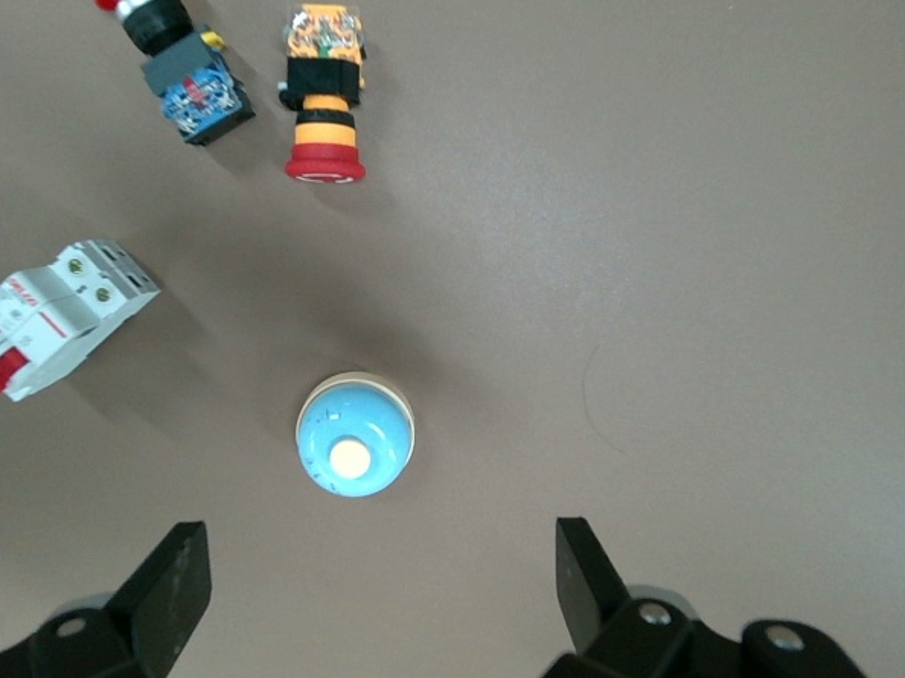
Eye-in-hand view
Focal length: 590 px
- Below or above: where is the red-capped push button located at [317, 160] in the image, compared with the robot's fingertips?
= above
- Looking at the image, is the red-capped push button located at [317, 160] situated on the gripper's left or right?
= left
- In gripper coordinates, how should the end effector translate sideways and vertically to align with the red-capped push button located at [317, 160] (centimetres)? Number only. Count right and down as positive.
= (-3.5, -11.7)
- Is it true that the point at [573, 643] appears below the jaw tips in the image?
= yes
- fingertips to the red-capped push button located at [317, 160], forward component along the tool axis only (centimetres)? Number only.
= 12.0
